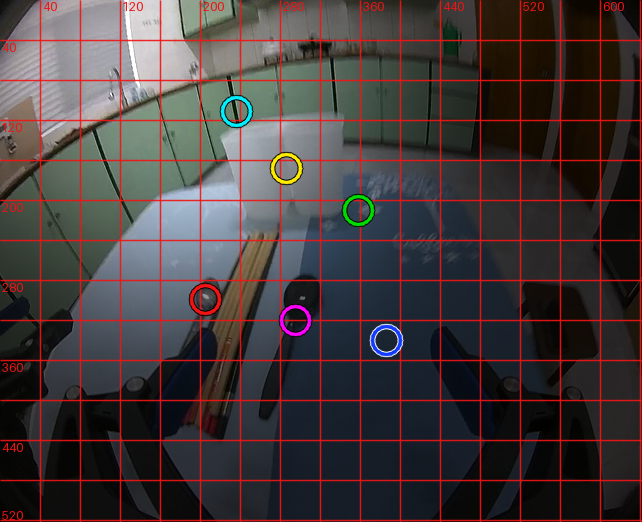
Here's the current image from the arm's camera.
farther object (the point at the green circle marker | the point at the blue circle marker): The point at the green circle marker.
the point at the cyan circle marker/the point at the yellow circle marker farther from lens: The point at the cyan circle marker.
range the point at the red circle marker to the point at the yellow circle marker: 18.2 cm.
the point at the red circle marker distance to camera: 24.9 cm.
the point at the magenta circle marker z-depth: 22.1 cm.
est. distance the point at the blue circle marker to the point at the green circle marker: 19.6 cm.
